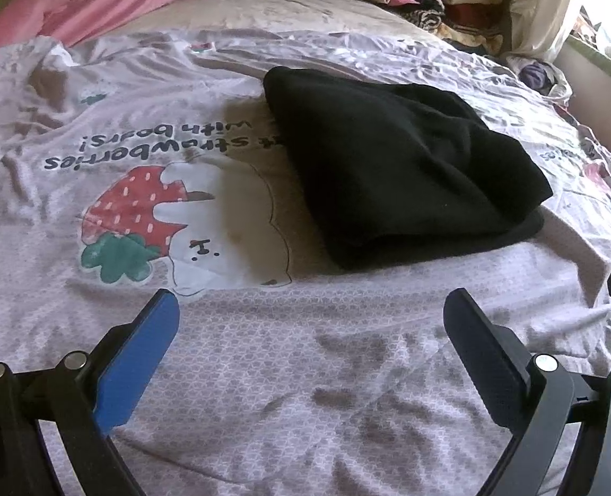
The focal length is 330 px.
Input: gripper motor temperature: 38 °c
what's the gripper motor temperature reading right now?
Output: 38 °c
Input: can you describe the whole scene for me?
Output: a dark folded piece of fabric lies on a wrinkled, pale printed sheet with a cartoon bear and a strawberry on it. two gripper fingers reach in from the bottom corners, and the left one has a blue inner pad. more fabric is piled up in the background.
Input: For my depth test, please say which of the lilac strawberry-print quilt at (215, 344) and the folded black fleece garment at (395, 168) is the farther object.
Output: The folded black fleece garment
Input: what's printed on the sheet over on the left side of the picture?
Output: it's a cartoon white bear with a big red strawberry, shown upside down.
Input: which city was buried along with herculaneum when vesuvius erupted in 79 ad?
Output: pompeii
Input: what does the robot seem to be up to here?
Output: it looks like it's folding or handling a piece of clothing on a bed.
